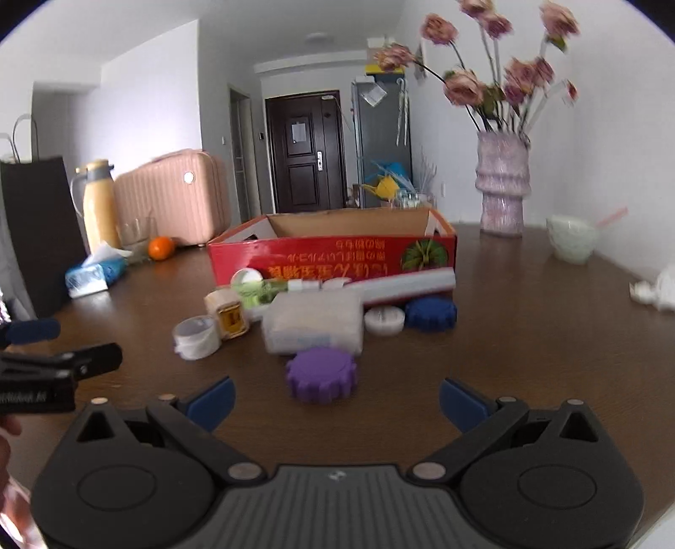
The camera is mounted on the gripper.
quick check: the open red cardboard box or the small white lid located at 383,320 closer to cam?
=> small white lid
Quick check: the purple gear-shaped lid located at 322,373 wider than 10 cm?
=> nope
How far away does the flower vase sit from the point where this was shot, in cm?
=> 57.6
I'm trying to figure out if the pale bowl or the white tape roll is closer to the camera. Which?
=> white tape roll
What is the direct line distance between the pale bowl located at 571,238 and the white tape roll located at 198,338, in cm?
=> 58.2
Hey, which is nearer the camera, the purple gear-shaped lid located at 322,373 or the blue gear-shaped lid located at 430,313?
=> purple gear-shaped lid
